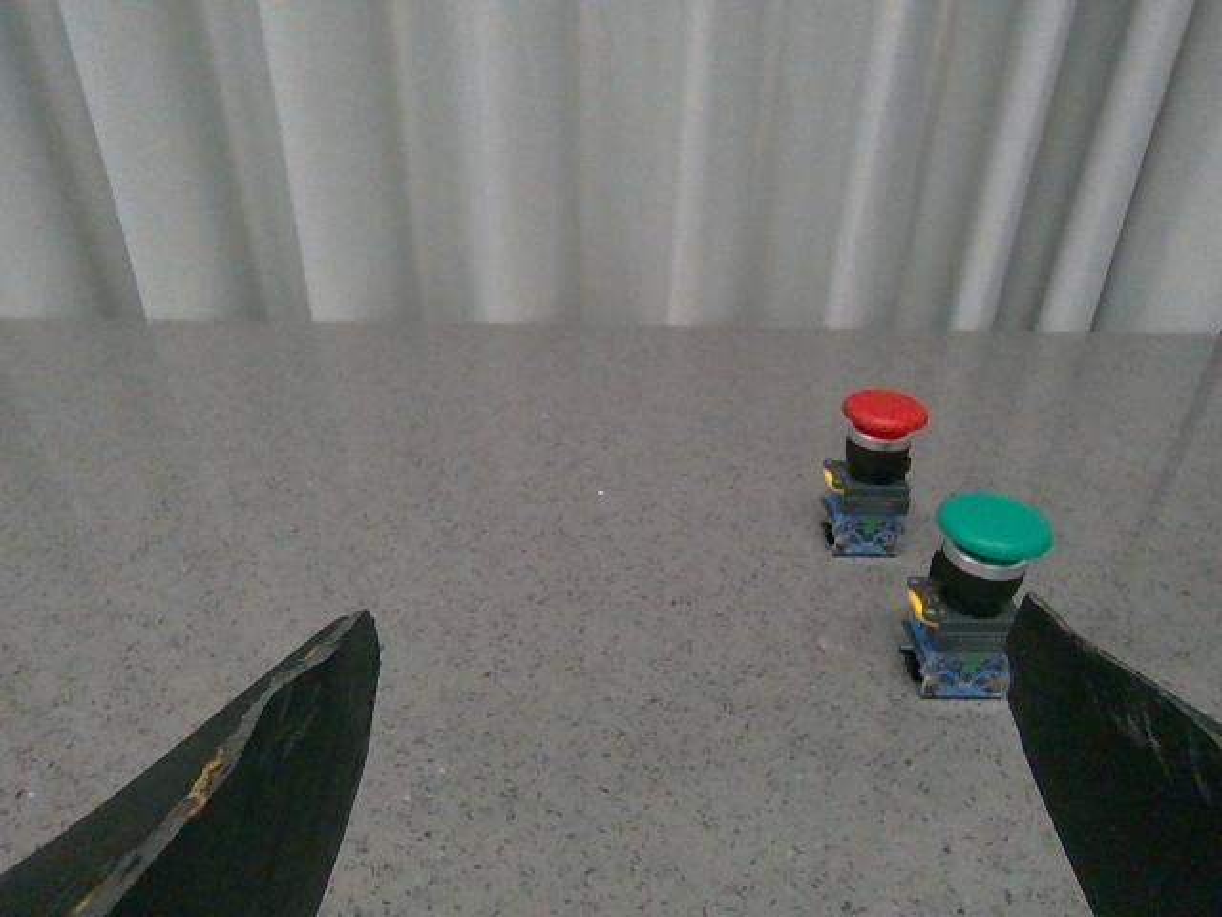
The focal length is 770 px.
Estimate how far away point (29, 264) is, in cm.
66.1
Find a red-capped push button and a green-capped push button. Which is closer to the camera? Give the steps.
Red-capped push button: at (881, 411), depth ≈ 33.9 cm
Green-capped push button: at (995, 526), depth ≈ 26.0 cm
Comparison: 26.0 < 33.9
Answer: green-capped push button
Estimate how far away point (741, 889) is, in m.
0.22
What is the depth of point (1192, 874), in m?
0.07
